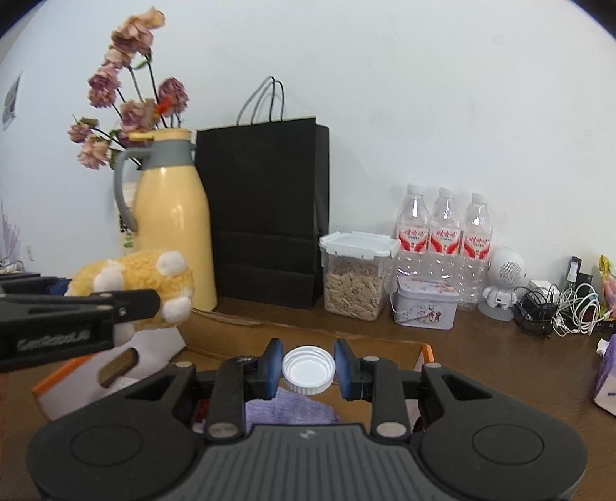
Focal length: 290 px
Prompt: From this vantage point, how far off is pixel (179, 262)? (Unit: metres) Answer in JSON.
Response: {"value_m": 0.186}

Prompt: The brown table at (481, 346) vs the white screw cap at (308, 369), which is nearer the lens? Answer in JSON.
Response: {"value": "white screw cap"}

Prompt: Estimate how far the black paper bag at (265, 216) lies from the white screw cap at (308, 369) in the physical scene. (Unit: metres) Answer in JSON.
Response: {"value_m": 0.400}

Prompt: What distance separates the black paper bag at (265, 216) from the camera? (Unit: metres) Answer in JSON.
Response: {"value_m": 0.487}

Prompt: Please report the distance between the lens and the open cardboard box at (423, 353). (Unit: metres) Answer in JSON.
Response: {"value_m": 0.265}

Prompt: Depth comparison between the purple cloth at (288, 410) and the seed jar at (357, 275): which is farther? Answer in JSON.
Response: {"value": "seed jar"}

